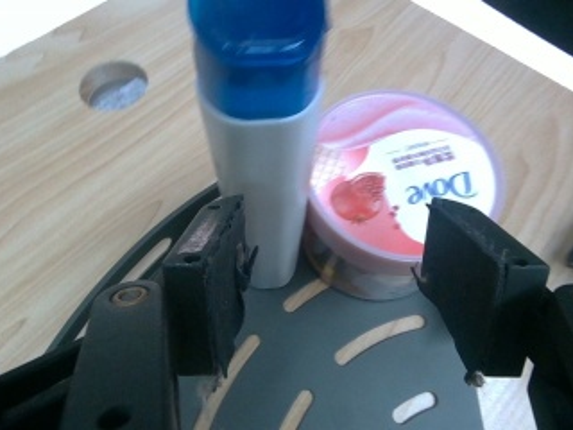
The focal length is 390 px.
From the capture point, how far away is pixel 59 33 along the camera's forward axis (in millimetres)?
321

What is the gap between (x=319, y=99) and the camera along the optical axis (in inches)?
4.09

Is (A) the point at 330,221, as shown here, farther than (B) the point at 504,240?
Yes

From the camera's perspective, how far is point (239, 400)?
0.200 m

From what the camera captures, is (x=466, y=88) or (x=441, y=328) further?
(x=466, y=88)

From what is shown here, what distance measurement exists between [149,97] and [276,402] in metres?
0.227

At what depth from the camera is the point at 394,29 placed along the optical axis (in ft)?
1.089

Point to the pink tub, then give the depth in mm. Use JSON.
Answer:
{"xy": [405, 192], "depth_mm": 175}

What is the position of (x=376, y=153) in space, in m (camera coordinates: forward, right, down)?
(0.184, 0.043, -0.030)

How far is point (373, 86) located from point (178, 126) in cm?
15.1

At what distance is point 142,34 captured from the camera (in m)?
0.321

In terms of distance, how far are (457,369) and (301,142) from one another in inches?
6.65

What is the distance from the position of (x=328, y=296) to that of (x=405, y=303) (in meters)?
0.045

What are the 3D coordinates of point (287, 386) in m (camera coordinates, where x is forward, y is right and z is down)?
(0.204, 0.001, 0.090)

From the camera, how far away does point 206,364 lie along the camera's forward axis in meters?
0.076

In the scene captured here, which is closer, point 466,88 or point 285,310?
point 285,310

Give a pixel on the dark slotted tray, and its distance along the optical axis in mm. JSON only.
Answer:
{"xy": [351, 357], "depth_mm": 210}

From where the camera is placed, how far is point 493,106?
11.64 inches

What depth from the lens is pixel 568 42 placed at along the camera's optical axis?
3.162ft
